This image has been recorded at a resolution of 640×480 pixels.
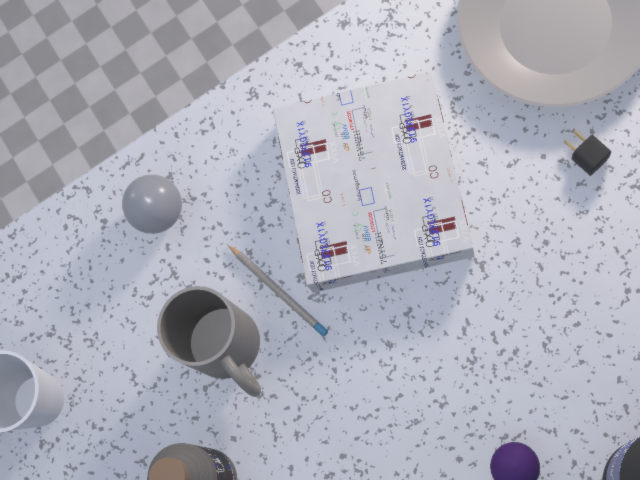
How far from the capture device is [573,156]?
102.4cm

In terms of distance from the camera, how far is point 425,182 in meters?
1.020

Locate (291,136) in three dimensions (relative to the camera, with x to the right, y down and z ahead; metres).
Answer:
(-0.027, -0.097, 1.050)

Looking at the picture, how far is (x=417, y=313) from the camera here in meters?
1.031

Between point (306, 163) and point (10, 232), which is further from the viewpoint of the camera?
point (10, 232)

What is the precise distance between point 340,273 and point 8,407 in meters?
0.339

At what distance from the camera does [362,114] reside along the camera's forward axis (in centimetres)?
104.4

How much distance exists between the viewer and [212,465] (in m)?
0.944

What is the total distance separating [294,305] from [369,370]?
9.2 cm

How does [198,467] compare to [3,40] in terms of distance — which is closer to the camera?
[198,467]

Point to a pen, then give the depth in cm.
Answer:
[279,292], 104.9 cm

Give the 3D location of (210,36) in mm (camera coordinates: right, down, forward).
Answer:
(-190, -354, 1946)

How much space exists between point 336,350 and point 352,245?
0.100 m

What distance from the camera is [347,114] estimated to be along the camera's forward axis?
41.21 inches

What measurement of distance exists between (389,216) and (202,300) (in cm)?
18.5

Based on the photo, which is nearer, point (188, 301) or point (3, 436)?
point (188, 301)

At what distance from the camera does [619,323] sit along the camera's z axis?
1001 millimetres

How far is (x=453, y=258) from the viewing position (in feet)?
3.358
